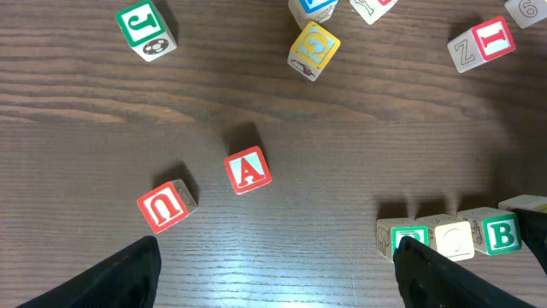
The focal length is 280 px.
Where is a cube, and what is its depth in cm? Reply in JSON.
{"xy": [314, 48], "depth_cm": 21.7}
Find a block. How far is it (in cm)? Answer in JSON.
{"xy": [141, 22], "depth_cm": 21.1}
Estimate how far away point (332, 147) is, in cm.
24.7
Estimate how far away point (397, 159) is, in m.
0.250
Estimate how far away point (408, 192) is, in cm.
24.9
